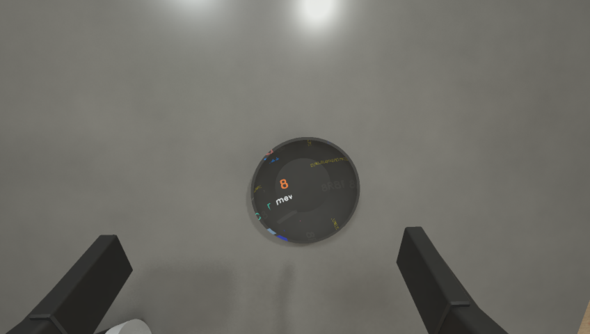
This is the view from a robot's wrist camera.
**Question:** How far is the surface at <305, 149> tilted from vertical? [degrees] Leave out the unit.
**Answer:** 46

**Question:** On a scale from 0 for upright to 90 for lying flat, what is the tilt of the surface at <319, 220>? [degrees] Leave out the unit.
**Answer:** 45

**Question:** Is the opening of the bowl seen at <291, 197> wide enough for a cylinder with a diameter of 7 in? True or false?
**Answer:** false

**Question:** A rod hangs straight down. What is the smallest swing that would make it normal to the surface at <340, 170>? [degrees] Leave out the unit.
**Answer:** 46

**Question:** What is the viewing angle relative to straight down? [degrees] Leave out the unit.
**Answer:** 12

